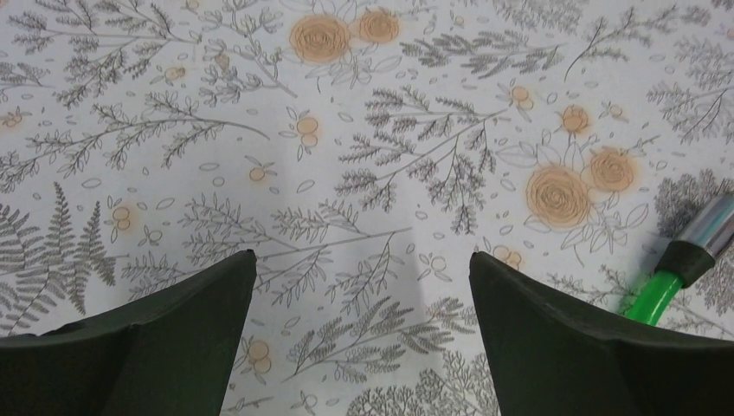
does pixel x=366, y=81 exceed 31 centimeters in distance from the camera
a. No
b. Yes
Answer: a
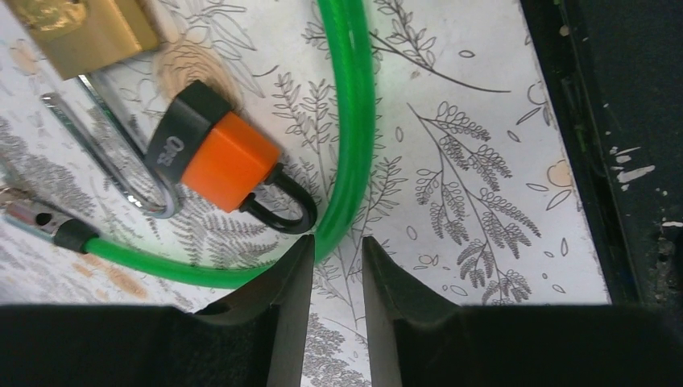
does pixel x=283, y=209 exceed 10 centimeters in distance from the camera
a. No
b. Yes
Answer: b
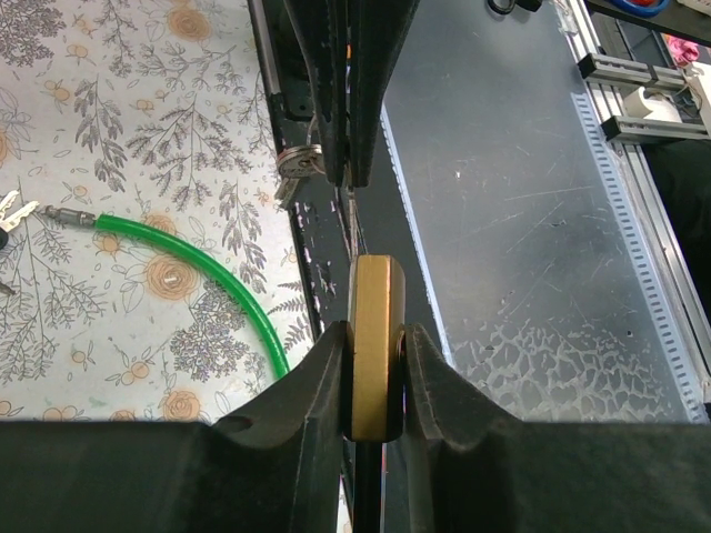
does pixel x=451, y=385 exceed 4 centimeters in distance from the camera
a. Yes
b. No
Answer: a
